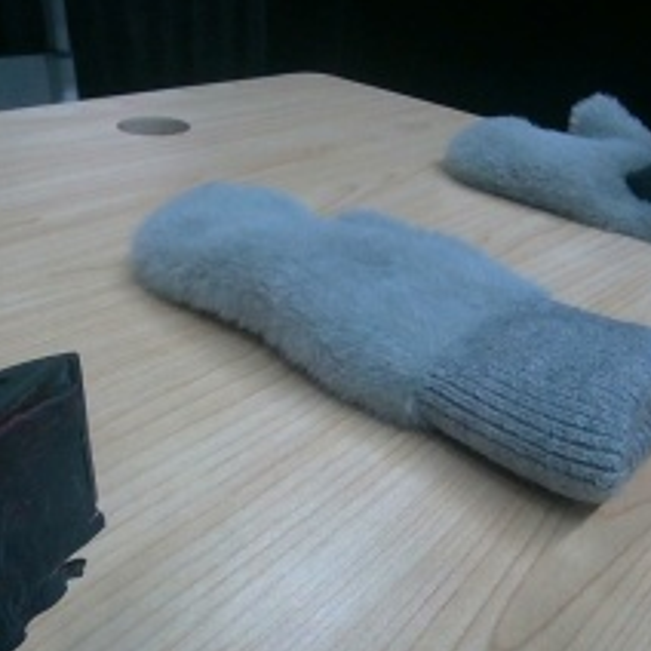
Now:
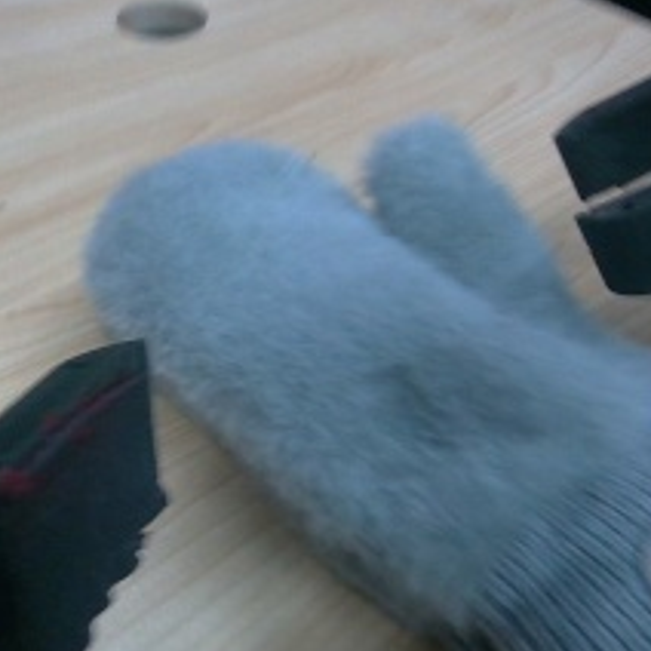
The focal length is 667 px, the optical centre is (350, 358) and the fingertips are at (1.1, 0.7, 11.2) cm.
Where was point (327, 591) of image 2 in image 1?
[335, 410]
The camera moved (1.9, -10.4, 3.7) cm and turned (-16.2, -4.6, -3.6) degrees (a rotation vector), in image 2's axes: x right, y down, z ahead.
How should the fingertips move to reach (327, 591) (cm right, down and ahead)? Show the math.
Same point in image 1: (335, 410)
Lens distortion: small
With the camera's turn undone = (335, 410) rotated by (16.2, 4.6, 3.6) degrees = (392, 220)
Disparity in y = 220 - 591 = -371 px
Pixels from centre = 220 - 358 = -138 px
Depth = (focal length * move down - pixels from centre * move ahead) / disparity = (667 * (-10.4) - (-138) * 3.7) / (-371) = (-6936.8 - (-510.6)) / (-371) = -6426.2 / (-371) = 17.3 cm
Right of the camera = (x - centre x) * depth / focal length = (327 - 350) * 17.3 / 667 = -0.6 cm
Down from the camera = (y - centre y) * depth / focal length = (591 - 358) * 17.3 / 667 = 6.0 cm
Offset = (right, down, depth) - fingertips = (-0.6, 6.0, 17.3) - (1.1, 0.7, 11.2) = (-1.7, 5.3, 6.1) cm
Between the fingers? no
